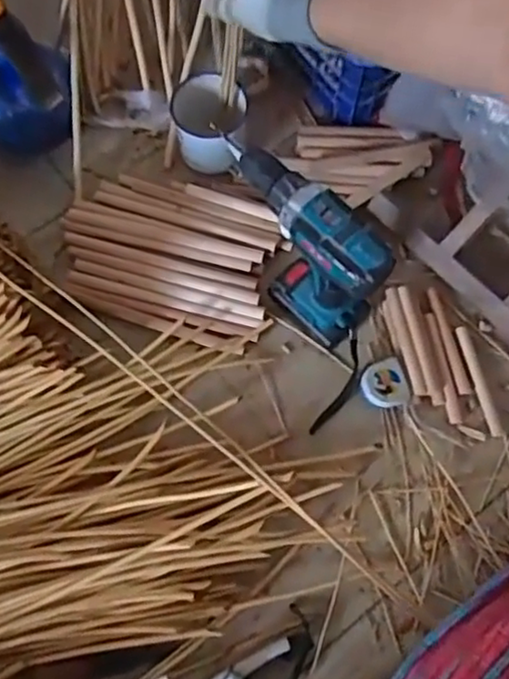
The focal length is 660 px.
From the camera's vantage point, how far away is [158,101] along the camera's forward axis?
2.844 ft

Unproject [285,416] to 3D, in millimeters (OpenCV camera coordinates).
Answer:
(36, 90, 767)

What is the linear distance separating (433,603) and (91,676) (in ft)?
1.182

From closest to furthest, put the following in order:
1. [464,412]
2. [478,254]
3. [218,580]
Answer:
[218,580], [464,412], [478,254]

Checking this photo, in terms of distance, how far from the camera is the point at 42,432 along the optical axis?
2.405ft

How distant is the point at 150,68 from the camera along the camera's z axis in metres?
0.865

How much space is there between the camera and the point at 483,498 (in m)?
0.740

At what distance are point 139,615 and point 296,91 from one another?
2.239 feet

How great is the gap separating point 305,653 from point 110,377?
1.166ft

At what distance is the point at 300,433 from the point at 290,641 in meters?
0.217

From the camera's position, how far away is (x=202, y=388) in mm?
759

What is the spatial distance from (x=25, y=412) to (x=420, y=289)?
1.570 ft

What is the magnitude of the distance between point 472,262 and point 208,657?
0.557 metres

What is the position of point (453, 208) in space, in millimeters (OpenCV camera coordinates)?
(255, -168, 850)

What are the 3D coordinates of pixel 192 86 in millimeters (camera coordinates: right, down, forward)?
(-77, -313, 812)

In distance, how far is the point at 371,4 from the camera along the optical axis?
466 mm

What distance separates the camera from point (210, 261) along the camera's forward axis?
2.630ft

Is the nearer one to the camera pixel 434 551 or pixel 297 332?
pixel 434 551

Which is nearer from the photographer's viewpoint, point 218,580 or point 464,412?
point 218,580

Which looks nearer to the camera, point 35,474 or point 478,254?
point 35,474

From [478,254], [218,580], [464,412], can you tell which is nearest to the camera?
[218,580]

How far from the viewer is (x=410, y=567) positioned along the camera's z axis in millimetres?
719

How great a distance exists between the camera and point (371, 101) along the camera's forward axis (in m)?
0.809
